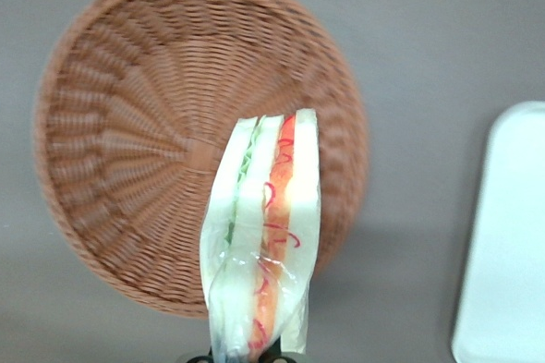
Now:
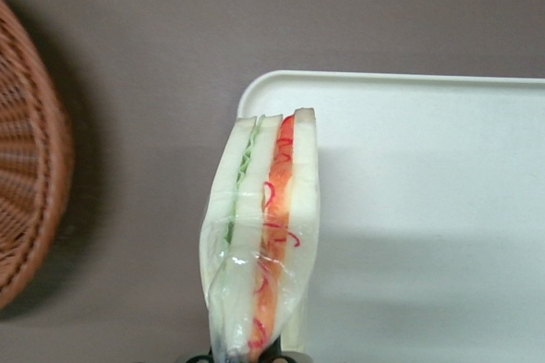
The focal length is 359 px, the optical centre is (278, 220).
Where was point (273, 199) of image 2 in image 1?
moved
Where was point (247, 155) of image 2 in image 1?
moved
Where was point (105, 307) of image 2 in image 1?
[337, 298]
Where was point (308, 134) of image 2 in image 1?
moved
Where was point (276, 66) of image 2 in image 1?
[523, 97]
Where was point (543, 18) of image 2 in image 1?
out of view
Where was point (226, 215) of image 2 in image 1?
moved
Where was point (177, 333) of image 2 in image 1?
[400, 323]
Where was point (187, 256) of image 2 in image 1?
[419, 257]
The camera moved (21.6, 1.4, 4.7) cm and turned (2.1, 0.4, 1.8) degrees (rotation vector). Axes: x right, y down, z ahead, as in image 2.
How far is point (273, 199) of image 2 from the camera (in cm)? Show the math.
Match in image 1: it moved, so can't triangulate
Estimated depth ~ 15.4 cm
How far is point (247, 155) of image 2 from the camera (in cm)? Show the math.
Match in image 1: it moved, so can't triangulate
Estimated depth ~ 17.8 cm
